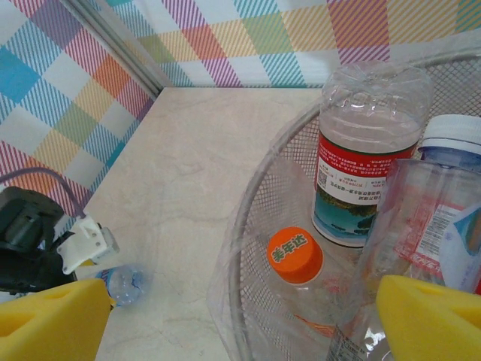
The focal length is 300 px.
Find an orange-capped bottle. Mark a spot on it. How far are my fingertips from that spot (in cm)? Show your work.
Where the fingertips would meet: at (241, 292), depth ~ 9.3 cm
Orange-capped bottle: at (294, 256), depth ~ 16.8 cm
Ahead = object depth - fingertip depth = 16.8 - 9.3 = 7.5 cm
Right of the fingertips ~ 3.2 cm
Down from the fingertips ~ 0.8 cm
Distance = sqrt(ahead**2 + right**2 + down**2) = sqrt(7.5**2 + 3.2**2 + 0.8**2) = 8.2 cm
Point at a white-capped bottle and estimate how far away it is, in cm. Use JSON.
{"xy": [451, 150], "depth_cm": 14.8}
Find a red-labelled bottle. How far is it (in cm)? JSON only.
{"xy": [368, 150], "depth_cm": 17.4}
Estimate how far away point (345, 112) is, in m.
0.17
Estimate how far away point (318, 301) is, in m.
0.20
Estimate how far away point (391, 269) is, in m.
0.15
